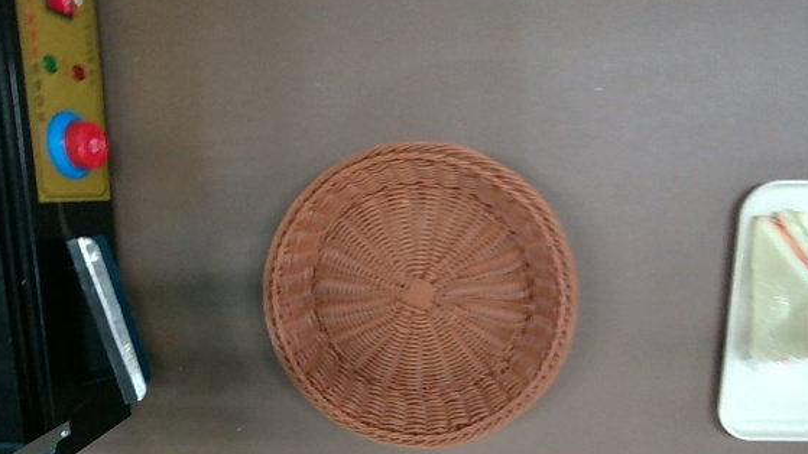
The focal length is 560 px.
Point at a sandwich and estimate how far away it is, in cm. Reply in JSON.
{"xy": [805, 291], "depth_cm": 50.0}
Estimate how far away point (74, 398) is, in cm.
50.4
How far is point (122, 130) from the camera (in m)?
0.559
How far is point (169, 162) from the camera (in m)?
0.563
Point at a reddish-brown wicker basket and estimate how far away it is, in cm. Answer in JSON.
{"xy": [422, 311], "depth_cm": 56.4}
